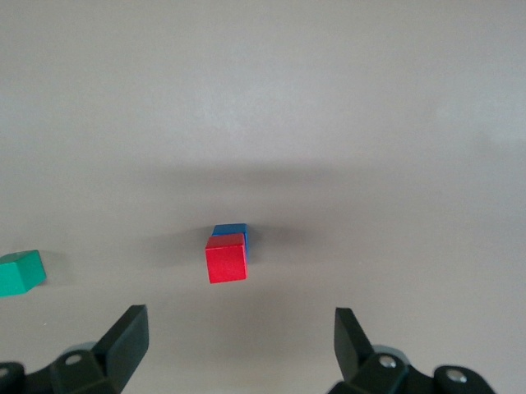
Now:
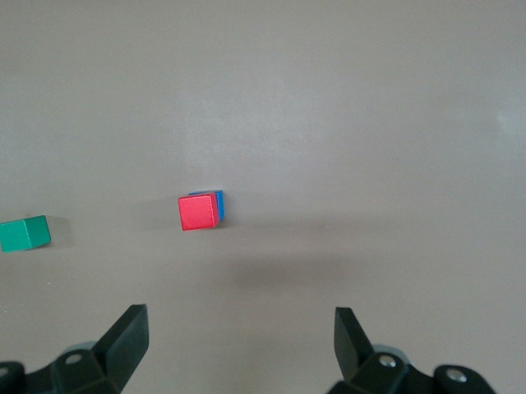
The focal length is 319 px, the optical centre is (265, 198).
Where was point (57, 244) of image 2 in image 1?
[53, 282]
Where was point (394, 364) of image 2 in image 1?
on the gripper
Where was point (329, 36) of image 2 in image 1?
[377, 49]
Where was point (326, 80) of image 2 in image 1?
[370, 102]
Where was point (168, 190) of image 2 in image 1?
[185, 223]
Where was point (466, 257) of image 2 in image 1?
[500, 292]
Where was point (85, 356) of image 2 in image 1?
on the gripper
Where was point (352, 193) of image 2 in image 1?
[389, 227]
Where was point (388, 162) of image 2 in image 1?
[430, 194]
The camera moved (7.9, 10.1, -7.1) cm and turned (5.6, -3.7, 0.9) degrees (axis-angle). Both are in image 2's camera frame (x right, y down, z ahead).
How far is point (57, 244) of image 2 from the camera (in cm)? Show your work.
Match in image 1: (53, 282)
Lens distortion: small
With the camera's turn undone = (53, 282) rotated by (-5.6, 3.7, -0.9) degrees = (77, 315)
Disparity in y = 315 - 244 = 71 px
Pixels from centre = 315 - 198 = 117 px
Depth = (focal length * move down - pixels from centre * move ahead) / disparity = (319 * 10.1 - 117 * (-7.1)) / 71 = (3221.9 - (-830.7)) / 71 = 4052.6 / 71 = 57.1 cm
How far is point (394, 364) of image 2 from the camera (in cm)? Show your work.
Match in image 1: it moves with the camera, so can't triangulate
Depth by eye ~ 10.2 cm
